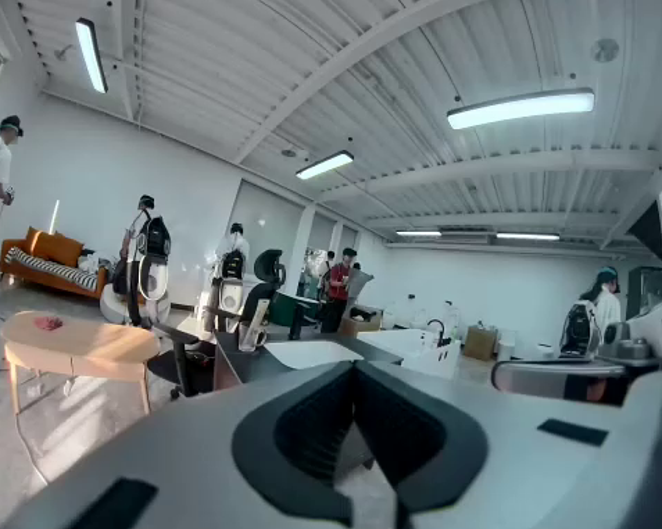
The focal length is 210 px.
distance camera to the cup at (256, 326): 2.5 feet
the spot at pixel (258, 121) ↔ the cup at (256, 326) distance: 9.4 feet
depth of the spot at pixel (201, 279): 11.3 feet
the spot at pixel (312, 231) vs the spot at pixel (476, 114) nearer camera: The spot at pixel (476, 114)
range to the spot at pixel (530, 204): 8.3 feet
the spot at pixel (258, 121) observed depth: 8.1 feet
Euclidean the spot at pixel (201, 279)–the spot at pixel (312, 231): 8.7 feet
